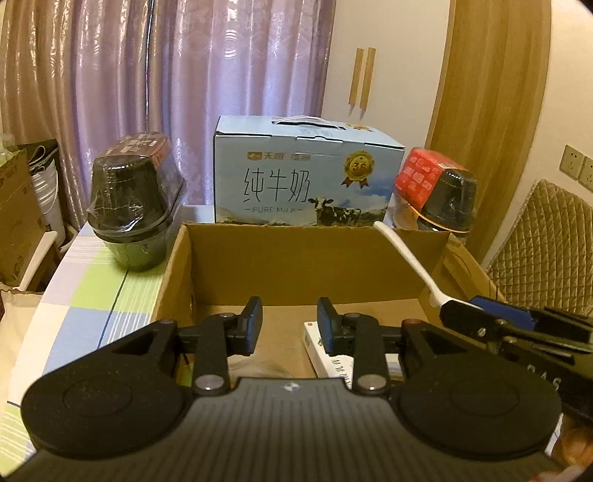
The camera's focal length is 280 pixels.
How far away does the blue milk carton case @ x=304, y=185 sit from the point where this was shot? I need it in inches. It's roughly 15.2 inches from the lens.
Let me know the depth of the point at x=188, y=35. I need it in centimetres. Looks like 92.7 centimetres.
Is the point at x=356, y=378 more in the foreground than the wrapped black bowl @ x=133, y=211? Yep
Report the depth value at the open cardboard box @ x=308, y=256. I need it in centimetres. About 31.9 centimetres.
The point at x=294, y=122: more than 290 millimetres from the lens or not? Yep
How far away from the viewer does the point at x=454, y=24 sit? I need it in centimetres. 41.0 centimetres.
